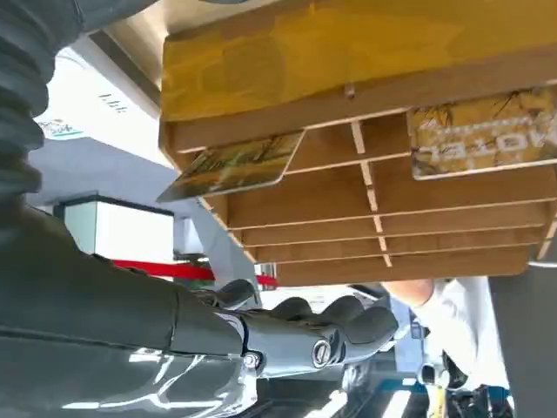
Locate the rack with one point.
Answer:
(414,226)

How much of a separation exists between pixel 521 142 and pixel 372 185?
8.5 centimetres

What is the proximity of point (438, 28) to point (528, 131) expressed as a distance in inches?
2.31

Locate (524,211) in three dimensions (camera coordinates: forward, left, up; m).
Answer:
(0.211, -0.143, -0.001)

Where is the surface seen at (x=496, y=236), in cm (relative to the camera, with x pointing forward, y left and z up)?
(23.9, -14.3, -1.8)

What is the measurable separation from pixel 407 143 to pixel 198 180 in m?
0.101

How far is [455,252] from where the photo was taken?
26.3 centimetres

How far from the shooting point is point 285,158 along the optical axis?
15.0 cm

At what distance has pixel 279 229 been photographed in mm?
272

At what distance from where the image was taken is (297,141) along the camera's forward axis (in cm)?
16.6

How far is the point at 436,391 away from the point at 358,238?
200.3 centimetres

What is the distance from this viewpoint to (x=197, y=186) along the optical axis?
15.2 cm

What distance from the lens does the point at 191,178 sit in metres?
0.164

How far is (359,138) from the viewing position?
17.8cm

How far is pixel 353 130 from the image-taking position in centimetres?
17.4
